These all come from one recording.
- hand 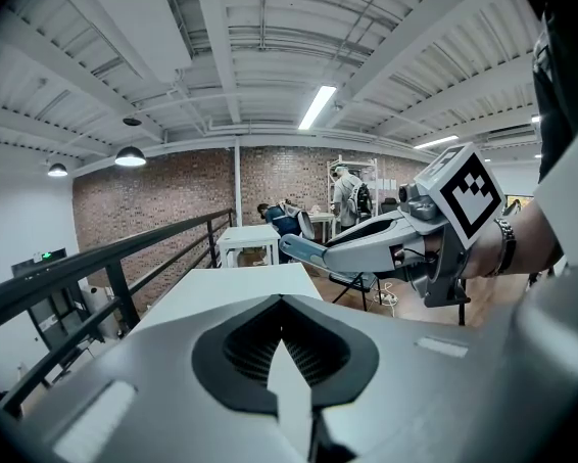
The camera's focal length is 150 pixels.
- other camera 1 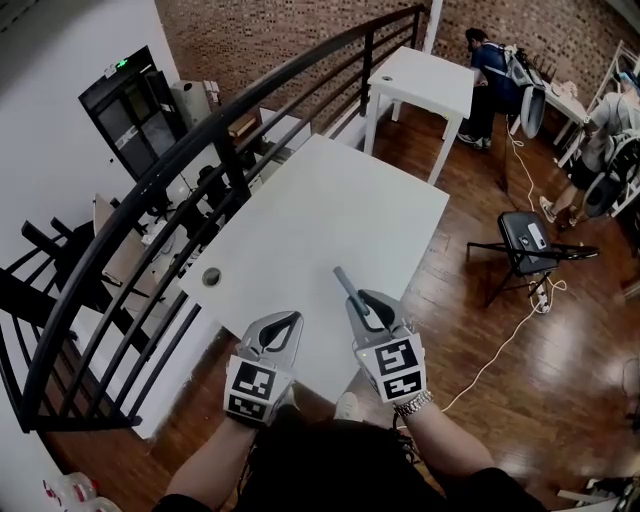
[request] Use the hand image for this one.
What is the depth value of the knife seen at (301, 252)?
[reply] 19 centimetres
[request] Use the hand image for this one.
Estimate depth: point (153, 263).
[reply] 284 centimetres
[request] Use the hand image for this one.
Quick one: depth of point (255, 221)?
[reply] 332 centimetres
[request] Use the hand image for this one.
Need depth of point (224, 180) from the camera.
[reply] 302 centimetres
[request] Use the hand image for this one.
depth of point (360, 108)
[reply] 246 centimetres
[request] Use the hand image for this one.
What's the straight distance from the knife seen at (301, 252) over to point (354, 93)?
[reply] 266 centimetres
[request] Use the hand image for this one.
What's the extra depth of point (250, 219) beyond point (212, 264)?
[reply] 149 centimetres
